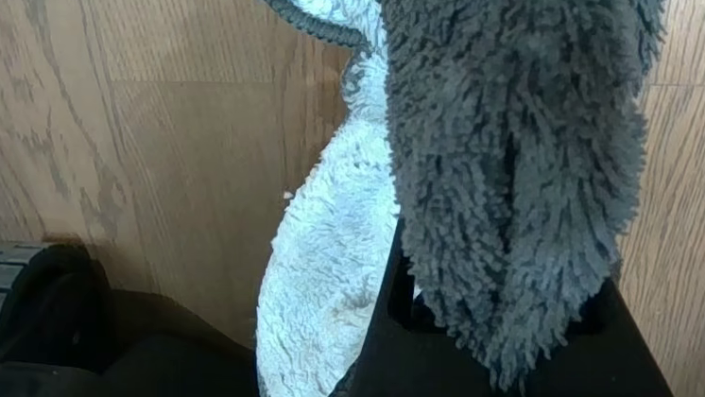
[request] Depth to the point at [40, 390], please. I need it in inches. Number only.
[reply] 15.0
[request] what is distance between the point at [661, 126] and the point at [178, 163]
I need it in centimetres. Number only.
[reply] 36.5
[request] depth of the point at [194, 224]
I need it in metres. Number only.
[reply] 0.508
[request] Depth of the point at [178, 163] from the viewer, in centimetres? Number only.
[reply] 48.6
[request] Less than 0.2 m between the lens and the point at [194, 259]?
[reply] nope
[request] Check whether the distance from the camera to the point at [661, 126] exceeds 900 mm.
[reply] nope
